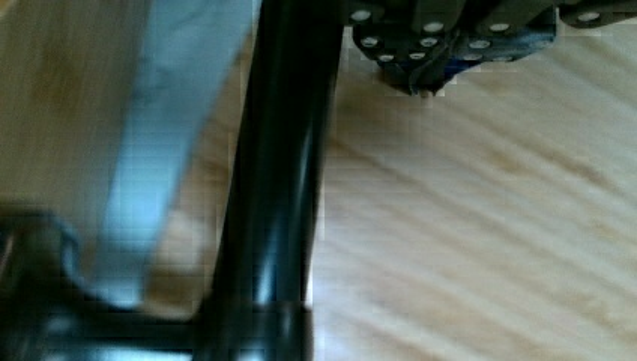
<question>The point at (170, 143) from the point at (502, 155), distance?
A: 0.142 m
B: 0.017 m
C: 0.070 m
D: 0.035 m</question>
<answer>A</answer>
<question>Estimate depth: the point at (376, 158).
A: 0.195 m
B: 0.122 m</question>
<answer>A</answer>
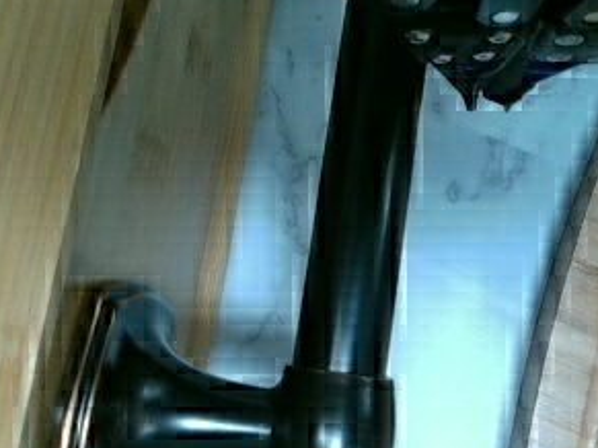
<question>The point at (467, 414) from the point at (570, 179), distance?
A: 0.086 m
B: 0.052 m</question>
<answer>A</answer>
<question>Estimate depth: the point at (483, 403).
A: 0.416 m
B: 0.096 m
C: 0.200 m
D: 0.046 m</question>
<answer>C</answer>
